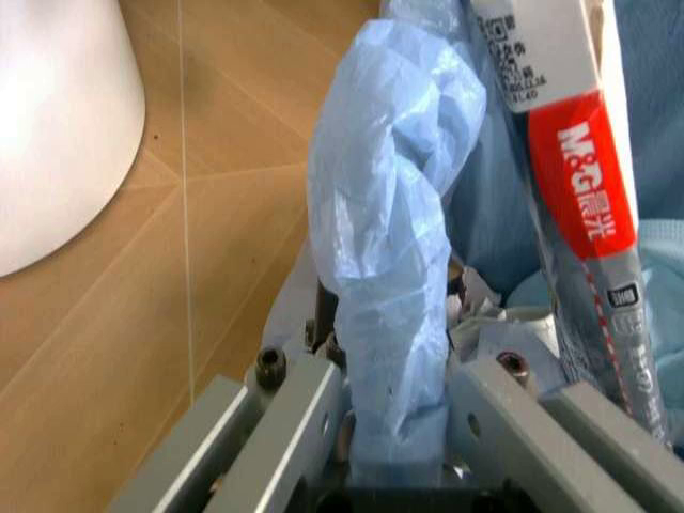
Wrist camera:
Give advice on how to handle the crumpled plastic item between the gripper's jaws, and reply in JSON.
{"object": "crumpled translucent blue plastic", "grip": "close the jaws firmly on a bunched part", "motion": "lift slowly and steadily", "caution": "thin plastic can tear or snag on nearby items"}

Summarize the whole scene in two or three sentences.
Grey metal gripper jaws reach in from the bottom of the view, with crumpled light blue plastic between them. To the right is a grey, red and white package marked M&G, lying among blue material and other crumpled scraps. On the left are a tan surface with a wood-like pattern and part of a smooth, rounded white object.

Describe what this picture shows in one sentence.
A metal gripper is holding a crumpled, translucent blue plastic bag above some packaging and blue fabric-like material, with a tan wood-look surface beside it.

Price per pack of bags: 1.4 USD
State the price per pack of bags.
The price per pack of bags is 1.4 USD.

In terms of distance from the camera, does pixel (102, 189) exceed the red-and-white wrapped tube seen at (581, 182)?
yes

